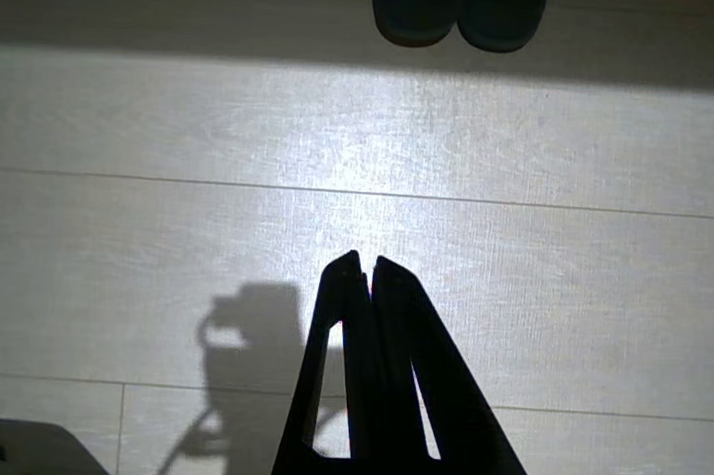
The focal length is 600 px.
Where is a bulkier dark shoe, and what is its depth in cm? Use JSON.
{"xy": [490, 4], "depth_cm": 55.5}
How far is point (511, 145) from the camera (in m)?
0.573
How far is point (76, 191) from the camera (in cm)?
56.9
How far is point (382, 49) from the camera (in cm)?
57.4
